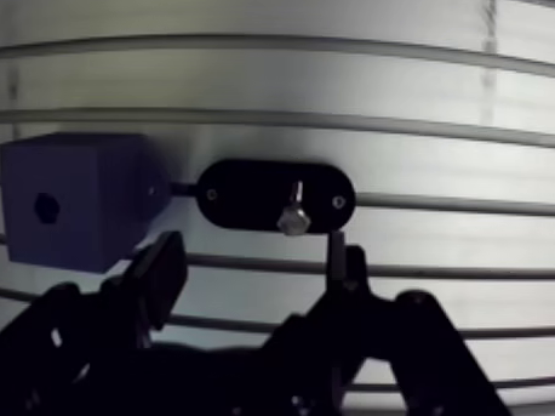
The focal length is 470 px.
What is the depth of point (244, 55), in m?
0.286
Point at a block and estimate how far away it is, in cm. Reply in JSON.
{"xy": [83, 181], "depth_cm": 23.0}
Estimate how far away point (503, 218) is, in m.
0.314
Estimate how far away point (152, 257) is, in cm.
14.7
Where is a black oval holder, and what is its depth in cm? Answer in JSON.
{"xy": [244, 188], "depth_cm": 29.5}
